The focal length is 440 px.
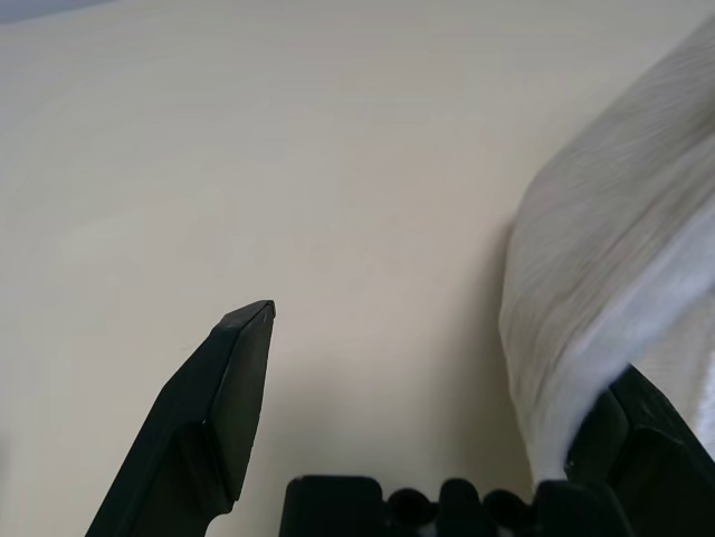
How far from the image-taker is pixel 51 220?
1.078ft

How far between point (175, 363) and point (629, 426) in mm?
209

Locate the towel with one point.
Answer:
[592, 280]

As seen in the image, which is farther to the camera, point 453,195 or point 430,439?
point 453,195

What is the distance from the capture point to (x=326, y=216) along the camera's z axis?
29.4 cm

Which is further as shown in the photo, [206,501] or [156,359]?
[156,359]

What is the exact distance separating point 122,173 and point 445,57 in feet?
1.065

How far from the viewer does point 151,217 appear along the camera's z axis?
1.040 feet

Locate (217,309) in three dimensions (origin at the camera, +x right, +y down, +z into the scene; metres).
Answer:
(-0.079, 0.020, 0.249)

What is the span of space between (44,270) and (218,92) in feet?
0.826

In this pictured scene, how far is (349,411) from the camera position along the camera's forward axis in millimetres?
198

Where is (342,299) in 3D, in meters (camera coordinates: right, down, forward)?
(-0.008, 0.014, 0.243)

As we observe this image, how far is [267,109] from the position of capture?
16.23 inches

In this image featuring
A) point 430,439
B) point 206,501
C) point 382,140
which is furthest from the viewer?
point 382,140

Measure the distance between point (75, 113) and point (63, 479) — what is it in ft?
1.328

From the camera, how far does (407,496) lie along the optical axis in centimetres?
6.5

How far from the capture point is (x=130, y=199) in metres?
0.336

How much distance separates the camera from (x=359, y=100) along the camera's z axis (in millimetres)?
401
